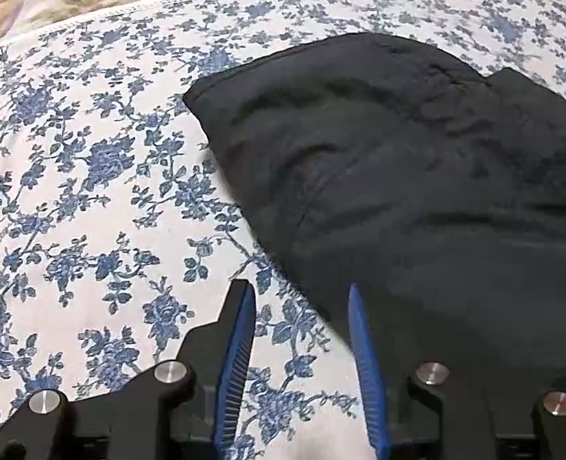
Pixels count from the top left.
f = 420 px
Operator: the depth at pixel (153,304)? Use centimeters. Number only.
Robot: 24.5
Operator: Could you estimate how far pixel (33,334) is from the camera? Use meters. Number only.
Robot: 0.227
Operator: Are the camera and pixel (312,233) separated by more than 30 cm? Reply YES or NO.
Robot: NO
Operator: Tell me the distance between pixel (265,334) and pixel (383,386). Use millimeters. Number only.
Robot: 158
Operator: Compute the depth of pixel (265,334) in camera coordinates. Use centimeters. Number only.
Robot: 23.2
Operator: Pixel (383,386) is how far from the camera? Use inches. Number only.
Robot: 3.1
